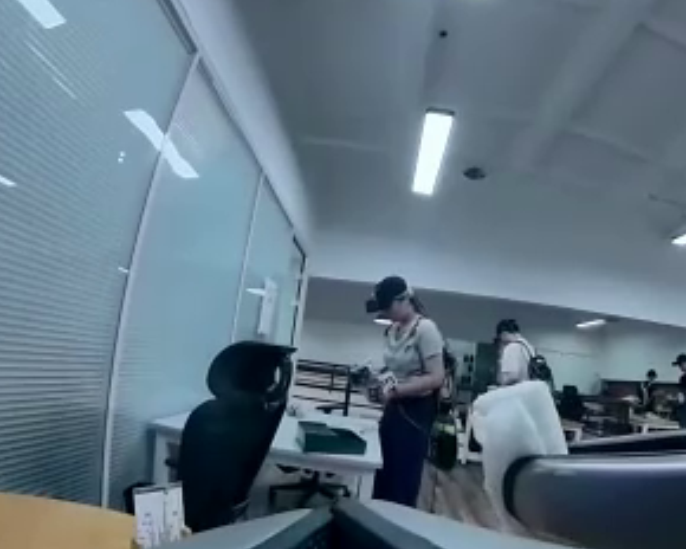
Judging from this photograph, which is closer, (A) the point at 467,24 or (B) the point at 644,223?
(A) the point at 467,24

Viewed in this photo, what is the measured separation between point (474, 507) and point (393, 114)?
4.003 m

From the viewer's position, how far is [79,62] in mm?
919

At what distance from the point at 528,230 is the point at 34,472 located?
5.343 meters

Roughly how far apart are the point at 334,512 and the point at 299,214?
4.102 meters

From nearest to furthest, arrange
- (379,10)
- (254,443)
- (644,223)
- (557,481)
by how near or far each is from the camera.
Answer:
(557,481) < (254,443) < (379,10) < (644,223)

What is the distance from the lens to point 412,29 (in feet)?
8.959

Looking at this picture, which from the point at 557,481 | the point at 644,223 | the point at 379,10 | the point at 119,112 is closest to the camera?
the point at 557,481

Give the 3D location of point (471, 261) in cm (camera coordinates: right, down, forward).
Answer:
(172.4, -19.8, 464.7)

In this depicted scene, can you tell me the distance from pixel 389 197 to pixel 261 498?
3.859m

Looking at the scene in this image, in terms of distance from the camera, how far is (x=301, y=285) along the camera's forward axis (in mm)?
4538

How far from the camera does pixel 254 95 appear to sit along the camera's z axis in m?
2.426

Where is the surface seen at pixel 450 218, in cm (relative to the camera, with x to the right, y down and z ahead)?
(143.8, -76.6, 470.8)

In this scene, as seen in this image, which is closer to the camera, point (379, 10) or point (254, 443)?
point (254, 443)

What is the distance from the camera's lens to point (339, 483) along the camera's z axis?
9.079 feet

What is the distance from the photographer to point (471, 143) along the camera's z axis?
4145 millimetres

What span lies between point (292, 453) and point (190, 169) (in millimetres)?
1434

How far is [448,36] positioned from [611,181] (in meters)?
3.058

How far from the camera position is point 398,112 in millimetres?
3673

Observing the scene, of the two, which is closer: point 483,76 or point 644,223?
point 483,76

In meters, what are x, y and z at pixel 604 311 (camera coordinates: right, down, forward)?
(3.783, 0.438, 4.469)

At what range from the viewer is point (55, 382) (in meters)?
0.914

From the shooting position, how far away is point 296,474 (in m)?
2.777
